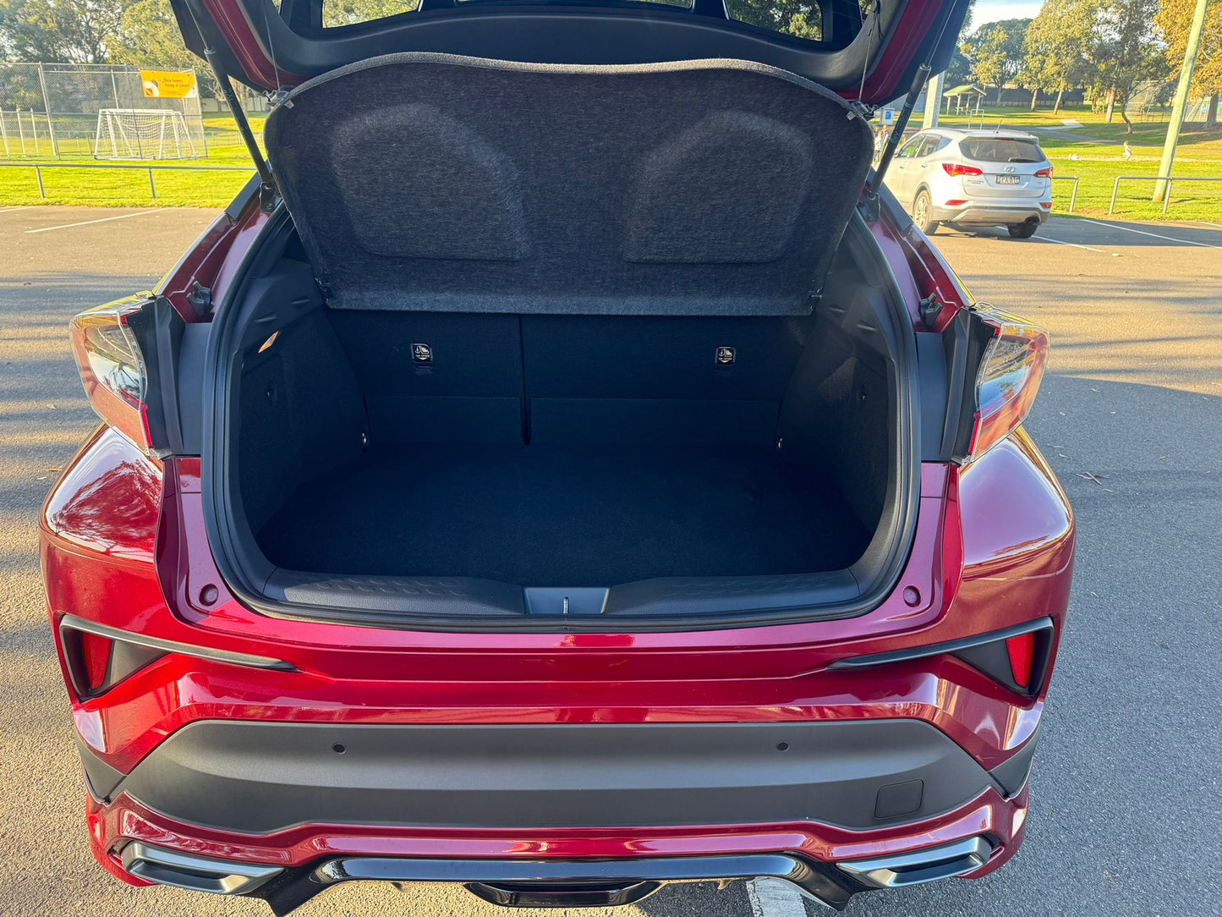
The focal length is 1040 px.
Operator: distance camera the rear bumper at [557, 777]
[meters] Just the number.
Robot: 1.73
Operator: Distance of the red tail light lens at [114, 367] relative to the rear bumper at [557, 777] in meters? Just the number.
Robot: 1.06
